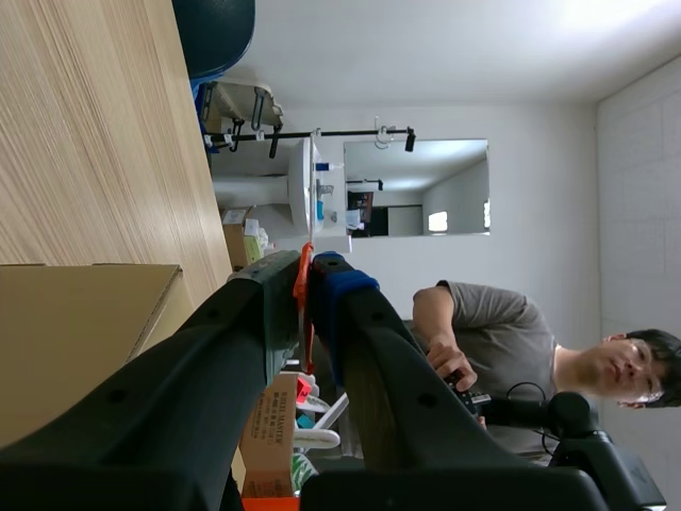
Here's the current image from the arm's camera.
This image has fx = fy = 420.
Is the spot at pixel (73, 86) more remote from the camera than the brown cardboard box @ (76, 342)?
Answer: yes
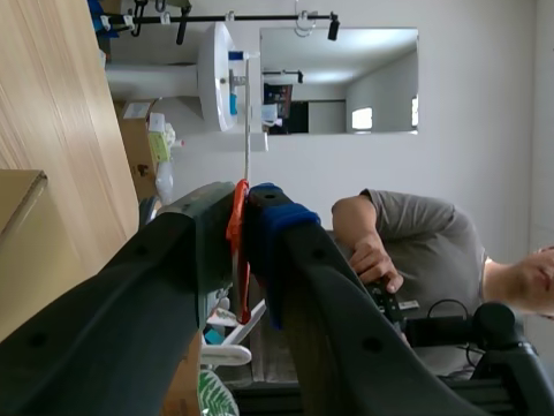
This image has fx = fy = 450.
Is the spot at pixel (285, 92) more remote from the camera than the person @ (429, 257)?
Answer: yes
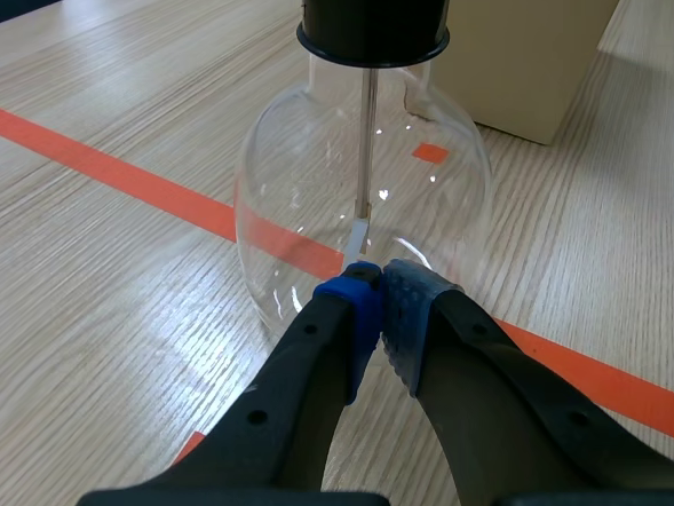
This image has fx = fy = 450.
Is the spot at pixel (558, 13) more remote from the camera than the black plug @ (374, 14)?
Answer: yes
